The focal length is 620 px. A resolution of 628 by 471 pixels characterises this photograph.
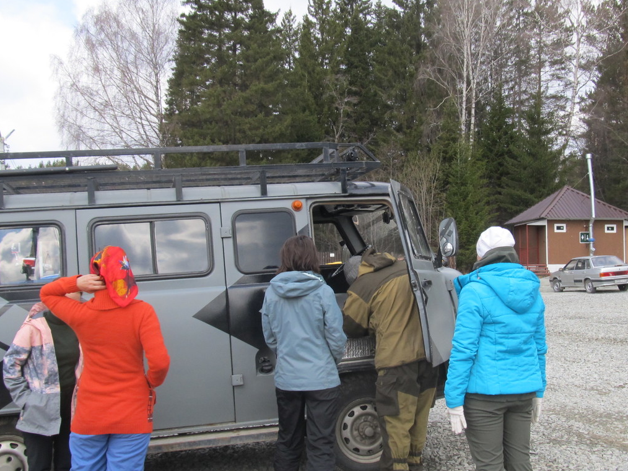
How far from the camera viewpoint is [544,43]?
146ft

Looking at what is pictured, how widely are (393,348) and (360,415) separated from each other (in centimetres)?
84

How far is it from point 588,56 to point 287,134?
80.0ft

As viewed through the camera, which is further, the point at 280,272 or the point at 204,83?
the point at 204,83

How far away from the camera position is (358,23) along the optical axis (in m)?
45.3

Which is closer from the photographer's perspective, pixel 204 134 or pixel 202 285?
pixel 202 285

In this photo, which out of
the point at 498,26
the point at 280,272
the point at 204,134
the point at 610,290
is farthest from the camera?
the point at 498,26

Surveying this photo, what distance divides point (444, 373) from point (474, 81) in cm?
3616

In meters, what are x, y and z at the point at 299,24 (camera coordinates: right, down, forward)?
(-1.09, -16.39, 48.41)

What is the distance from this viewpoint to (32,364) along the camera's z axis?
4.12 m

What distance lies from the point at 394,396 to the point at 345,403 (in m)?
0.54

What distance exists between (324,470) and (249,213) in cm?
205

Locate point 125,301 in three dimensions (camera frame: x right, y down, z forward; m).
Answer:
(-1.06, 0.37, 3.54)

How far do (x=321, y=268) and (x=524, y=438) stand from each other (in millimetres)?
2717

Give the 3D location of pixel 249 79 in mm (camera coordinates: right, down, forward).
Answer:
(-3494, -8499, 34088)

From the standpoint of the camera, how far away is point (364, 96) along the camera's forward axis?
43.4 m

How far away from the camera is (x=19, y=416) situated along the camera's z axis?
14.4 ft

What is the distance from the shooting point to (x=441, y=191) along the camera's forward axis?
119 ft

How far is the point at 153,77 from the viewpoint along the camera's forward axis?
33.8m

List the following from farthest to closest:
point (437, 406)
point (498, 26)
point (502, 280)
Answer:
1. point (498, 26)
2. point (437, 406)
3. point (502, 280)

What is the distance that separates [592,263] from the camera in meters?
24.6

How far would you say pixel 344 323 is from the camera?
190 inches

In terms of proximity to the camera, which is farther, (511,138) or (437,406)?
(511,138)
